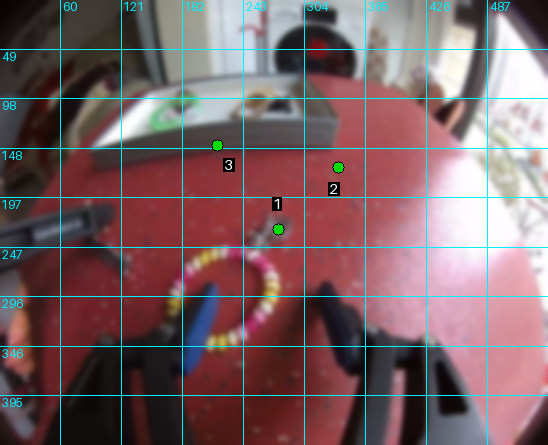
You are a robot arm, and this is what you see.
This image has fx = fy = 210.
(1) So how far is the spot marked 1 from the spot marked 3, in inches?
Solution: ~4.6 in
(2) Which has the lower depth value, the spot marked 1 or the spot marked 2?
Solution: That would be the spot marked 1.
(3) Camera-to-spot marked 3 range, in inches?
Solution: I'd say 8.1 in.
